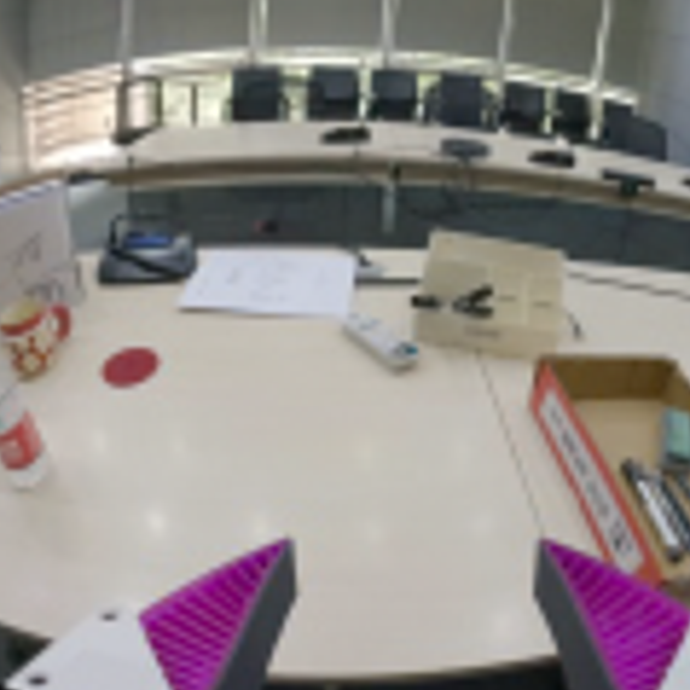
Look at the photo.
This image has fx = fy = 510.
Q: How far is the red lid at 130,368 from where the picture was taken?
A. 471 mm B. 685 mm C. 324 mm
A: B. 685 mm
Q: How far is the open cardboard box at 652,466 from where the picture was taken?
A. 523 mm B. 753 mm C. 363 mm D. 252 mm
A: A. 523 mm
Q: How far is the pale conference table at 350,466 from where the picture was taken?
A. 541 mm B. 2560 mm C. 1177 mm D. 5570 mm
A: A. 541 mm
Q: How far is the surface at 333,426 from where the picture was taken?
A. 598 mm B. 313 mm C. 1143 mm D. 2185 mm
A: A. 598 mm
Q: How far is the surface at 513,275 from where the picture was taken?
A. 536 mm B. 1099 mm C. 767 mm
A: C. 767 mm
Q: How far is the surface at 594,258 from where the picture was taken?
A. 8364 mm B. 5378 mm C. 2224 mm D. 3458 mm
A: D. 3458 mm
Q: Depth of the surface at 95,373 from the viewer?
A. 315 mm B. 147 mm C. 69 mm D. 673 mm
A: D. 673 mm
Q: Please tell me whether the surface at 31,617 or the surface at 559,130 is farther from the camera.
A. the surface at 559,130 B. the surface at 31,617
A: A. the surface at 559,130
